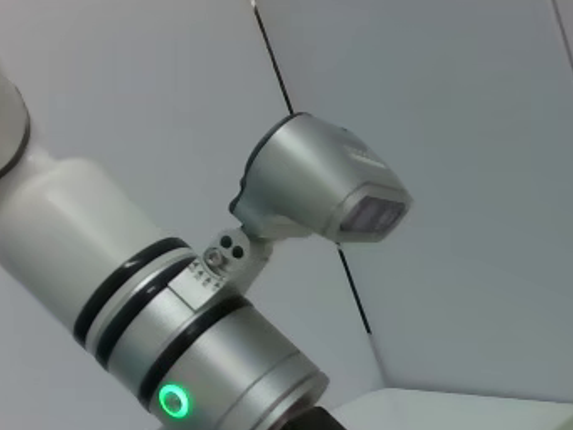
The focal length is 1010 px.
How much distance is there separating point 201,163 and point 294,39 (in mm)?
145

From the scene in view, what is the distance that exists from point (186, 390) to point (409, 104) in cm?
47.7

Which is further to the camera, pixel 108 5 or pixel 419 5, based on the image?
pixel 108 5

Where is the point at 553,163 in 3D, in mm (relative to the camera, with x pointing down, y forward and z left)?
(-37, 697, -186)

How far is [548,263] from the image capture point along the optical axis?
2.428ft

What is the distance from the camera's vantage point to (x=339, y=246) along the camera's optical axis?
3.393ft

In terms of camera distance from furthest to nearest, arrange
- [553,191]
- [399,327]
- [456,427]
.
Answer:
1. [399,327]
2. [456,427]
3. [553,191]

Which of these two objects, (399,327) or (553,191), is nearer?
(553,191)

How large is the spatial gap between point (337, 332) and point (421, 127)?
284mm

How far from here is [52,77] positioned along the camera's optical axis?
0.929 meters

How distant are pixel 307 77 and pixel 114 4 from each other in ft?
0.603

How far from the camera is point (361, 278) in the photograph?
3.308ft

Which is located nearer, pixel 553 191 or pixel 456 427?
pixel 553 191

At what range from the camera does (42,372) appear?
91.3 centimetres

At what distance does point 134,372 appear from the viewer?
0.410 meters

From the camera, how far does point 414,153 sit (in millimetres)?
847

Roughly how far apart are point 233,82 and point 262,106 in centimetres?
3.5

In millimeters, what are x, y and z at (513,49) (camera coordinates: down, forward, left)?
(-114, 695, -156)

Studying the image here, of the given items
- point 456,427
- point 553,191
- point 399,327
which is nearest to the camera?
point 553,191

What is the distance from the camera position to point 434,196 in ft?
2.767

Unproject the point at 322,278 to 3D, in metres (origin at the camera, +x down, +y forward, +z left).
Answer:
(0.064, 1.025, -0.036)

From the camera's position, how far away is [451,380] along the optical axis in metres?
0.923

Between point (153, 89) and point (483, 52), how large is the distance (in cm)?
35.5
